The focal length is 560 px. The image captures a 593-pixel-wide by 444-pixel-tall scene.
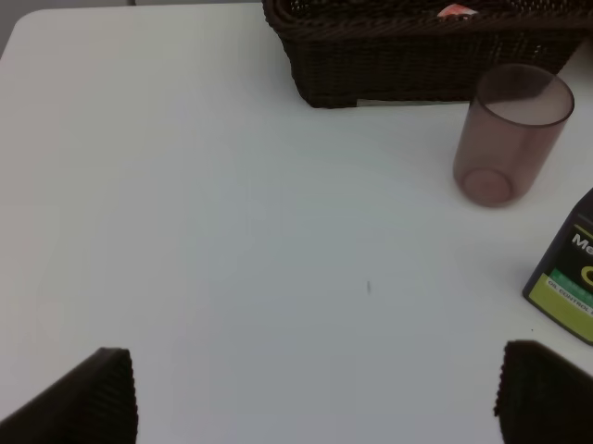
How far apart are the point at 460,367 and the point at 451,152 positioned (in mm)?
216

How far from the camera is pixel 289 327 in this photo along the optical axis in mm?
406

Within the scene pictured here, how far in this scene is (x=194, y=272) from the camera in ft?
1.44

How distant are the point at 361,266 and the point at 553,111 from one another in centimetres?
18.3

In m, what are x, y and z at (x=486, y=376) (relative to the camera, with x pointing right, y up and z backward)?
(0.128, -0.107, -0.382)

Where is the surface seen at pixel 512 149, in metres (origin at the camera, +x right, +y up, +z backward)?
(0.160, 0.050, -0.420)

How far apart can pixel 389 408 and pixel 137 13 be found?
21.51 inches

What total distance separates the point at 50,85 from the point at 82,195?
0.17m

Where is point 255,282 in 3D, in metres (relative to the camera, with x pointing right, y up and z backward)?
(-0.031, -0.050, -0.432)

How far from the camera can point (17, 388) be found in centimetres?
37.9

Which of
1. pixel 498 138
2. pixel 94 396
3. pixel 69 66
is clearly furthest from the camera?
pixel 69 66

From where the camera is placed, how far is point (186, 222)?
0.47 meters

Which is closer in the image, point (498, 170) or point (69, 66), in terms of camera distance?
point (498, 170)

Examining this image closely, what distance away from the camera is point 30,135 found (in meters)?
0.54

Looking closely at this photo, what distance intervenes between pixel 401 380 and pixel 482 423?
0.181 feet

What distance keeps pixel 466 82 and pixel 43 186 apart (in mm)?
397

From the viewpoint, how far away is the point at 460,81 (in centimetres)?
53.4

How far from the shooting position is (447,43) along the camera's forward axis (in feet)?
1.60

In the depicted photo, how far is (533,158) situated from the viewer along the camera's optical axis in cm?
42.7

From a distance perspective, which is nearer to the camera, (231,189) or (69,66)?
(231,189)

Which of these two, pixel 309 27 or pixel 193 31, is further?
pixel 193 31

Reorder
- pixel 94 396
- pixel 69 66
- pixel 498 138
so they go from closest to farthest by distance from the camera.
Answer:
pixel 94 396, pixel 498 138, pixel 69 66

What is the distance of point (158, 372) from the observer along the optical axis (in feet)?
1.26
